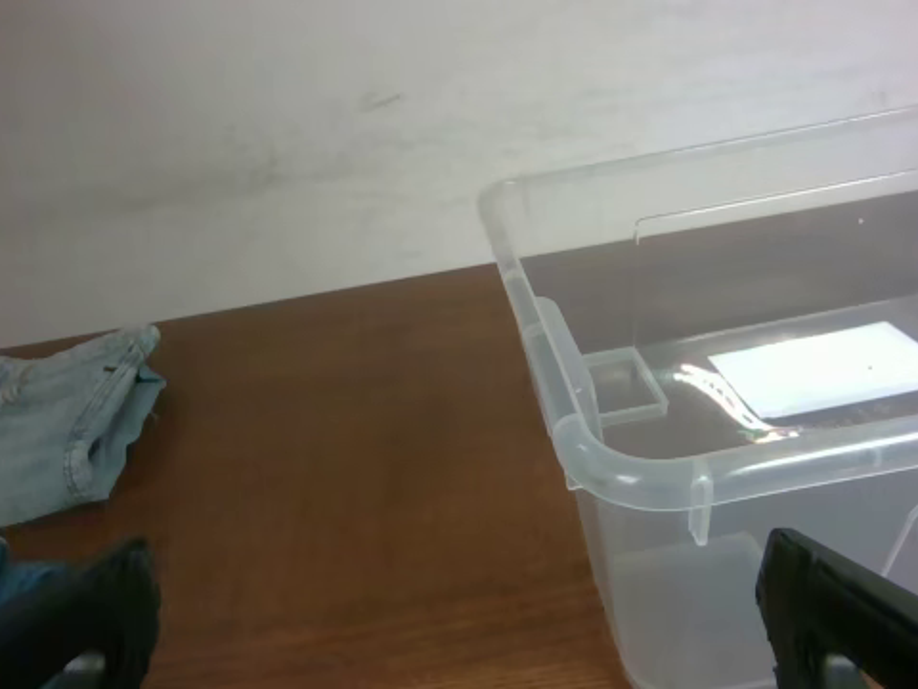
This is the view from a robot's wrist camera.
* **left/right shift for the container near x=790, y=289:** Right by 22.9 cm
* **forward end effector travel left to the container:** 33.5 cm
